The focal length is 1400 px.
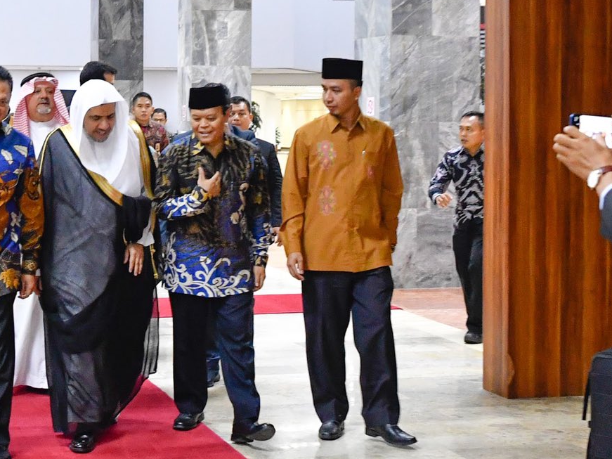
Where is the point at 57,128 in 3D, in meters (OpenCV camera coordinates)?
(-1.10, -0.45, 6.22)

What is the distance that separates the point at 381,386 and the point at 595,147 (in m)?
3.47

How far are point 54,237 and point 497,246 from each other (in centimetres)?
247

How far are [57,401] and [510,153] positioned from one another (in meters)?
2.63

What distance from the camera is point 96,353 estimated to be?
5974 millimetres

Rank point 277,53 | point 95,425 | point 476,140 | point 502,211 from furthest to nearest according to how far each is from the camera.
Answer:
point 277,53 > point 476,140 > point 502,211 > point 95,425

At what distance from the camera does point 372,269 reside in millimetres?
6026

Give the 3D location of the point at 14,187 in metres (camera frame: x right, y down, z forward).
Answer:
(-1.18, -0.17, 5.71)

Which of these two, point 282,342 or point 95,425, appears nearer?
point 95,425

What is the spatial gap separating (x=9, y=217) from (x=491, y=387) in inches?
115

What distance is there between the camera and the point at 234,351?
6125mm

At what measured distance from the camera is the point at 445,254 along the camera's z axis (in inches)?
490

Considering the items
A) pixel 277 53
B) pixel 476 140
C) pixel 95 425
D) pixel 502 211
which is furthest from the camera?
pixel 277 53

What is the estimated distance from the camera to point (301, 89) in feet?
108

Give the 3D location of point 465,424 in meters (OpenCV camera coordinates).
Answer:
(0.76, 0.93, 6.61)

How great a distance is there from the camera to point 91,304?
5924 mm

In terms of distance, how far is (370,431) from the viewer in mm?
6283

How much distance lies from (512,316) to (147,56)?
2483 centimetres

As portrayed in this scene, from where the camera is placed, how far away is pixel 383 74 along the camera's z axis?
11920 millimetres

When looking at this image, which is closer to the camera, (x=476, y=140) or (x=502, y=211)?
(x=502, y=211)

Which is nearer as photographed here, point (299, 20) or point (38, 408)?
point (38, 408)

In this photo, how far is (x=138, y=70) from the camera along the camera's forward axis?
70.7ft

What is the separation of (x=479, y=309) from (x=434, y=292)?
3.07 m
